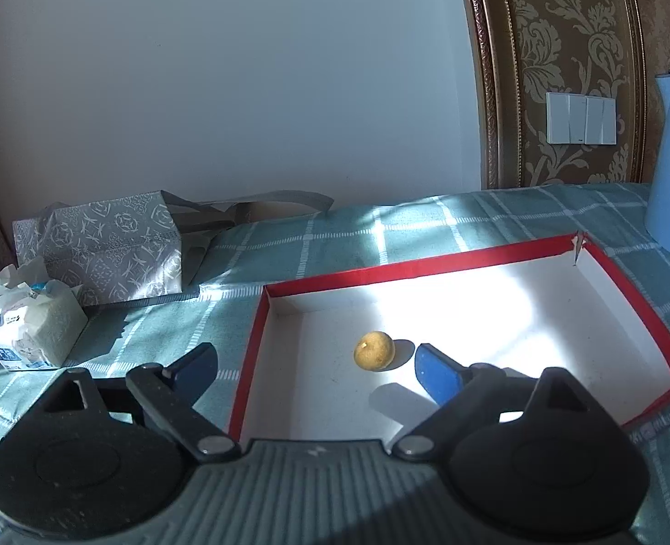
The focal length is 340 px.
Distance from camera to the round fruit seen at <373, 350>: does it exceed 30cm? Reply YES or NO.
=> NO
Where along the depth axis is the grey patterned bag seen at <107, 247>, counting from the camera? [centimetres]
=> Approx. 34.5cm
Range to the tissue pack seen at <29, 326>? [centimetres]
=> Approx. 24.5cm
